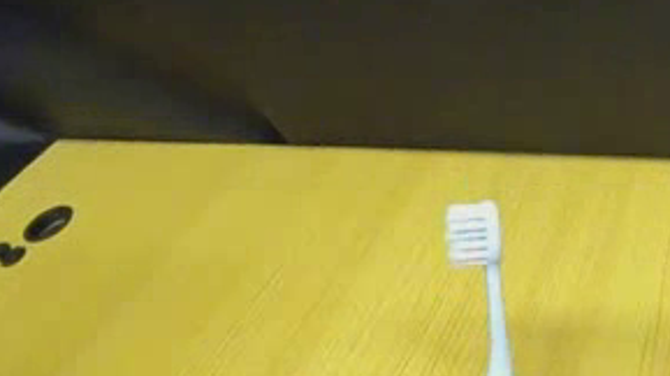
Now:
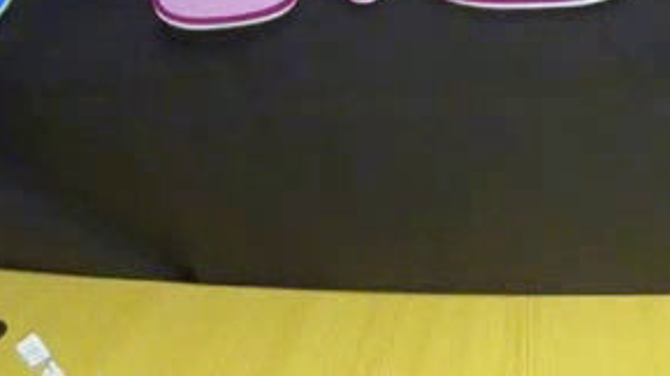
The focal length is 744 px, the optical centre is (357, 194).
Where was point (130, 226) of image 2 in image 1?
[195, 85]
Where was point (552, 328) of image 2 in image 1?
out of view
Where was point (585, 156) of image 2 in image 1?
out of view
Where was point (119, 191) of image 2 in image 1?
[166, 46]
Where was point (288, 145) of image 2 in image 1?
out of view
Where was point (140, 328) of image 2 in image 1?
[213, 210]
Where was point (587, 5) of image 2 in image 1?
out of view
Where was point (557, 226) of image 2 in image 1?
out of view
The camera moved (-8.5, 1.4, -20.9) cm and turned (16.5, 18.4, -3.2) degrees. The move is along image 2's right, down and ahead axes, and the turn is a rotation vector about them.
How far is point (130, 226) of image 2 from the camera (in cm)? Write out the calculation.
In image 1: (195, 85)
Lens distortion: too large to triangulate
Depth ≈ 74.9 cm
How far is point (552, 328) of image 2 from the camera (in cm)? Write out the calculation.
In image 1: out of view, so can't triangulate
Depth ≈ 63.6 cm
